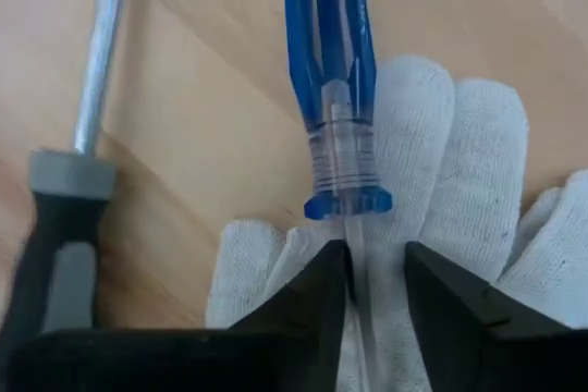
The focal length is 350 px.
Input: the grey-and-black screwdriver at (61,218) relative to the jaws, all three axes please
a. right by 9cm; up by 2cm; back by 1cm
b. left by 9cm; up by 2cm; back by 1cm
Output: b
Input: Move the jaws to point at the blue-handled screwdriver at (338,98): how far each way?
a. left by 1cm; up by 5cm
b. left by 1cm; down by 5cm
Output: a
Input: Determine whether the white glove at (502,250) is within 8cm of the end-effector fingertips.
a. Yes
b. No
Output: a
